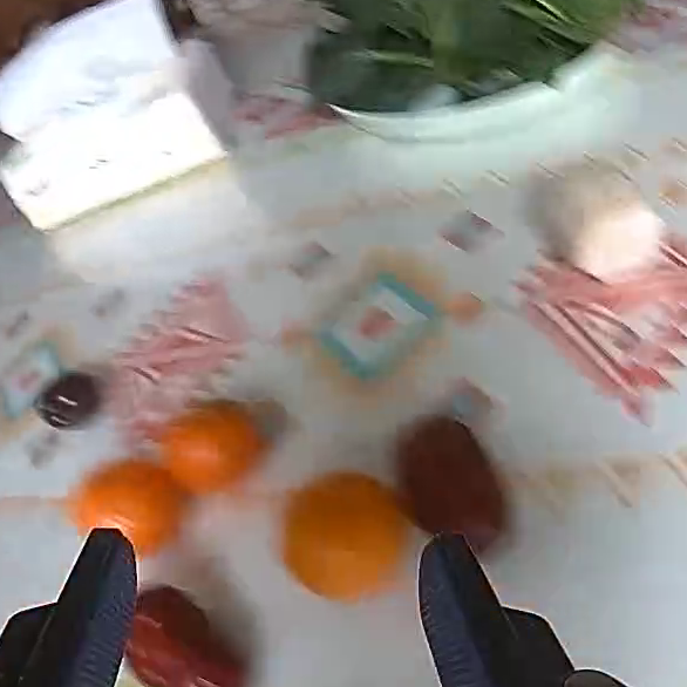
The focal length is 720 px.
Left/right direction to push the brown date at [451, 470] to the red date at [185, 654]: left.
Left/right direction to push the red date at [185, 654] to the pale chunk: right.
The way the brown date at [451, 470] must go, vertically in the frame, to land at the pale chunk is up.
